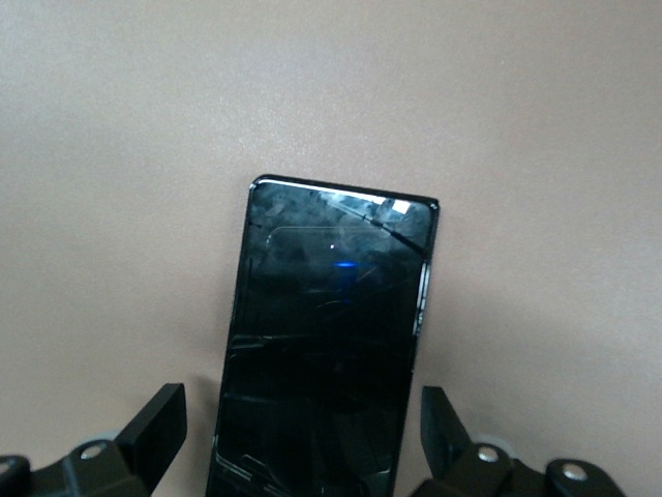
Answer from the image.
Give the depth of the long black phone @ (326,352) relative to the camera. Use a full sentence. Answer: The distance between the lens and the long black phone @ (326,352) is 15.1 cm.
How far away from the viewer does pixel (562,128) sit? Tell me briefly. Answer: The scene depth at pixel (562,128) is 15.3 cm.
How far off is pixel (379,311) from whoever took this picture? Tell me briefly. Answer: The scene depth at pixel (379,311) is 14.9 cm.
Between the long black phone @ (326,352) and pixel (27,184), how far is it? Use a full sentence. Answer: The estimated distance from the long black phone @ (326,352) to pixel (27,184) is 14.1 cm.
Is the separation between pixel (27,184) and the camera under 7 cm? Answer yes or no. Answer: no
